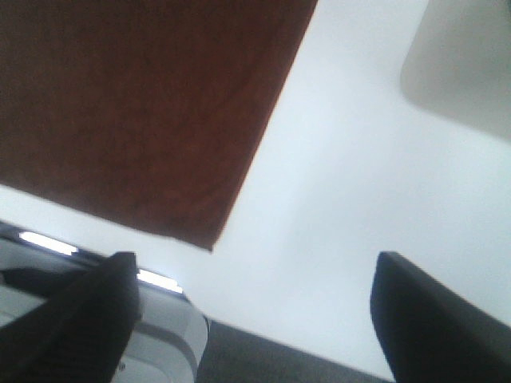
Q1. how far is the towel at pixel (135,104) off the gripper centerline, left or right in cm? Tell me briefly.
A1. 11.0 cm to the left to line up with the towel at pixel (135,104).

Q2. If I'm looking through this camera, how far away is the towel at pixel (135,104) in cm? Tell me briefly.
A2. 38.7 cm, roughly.

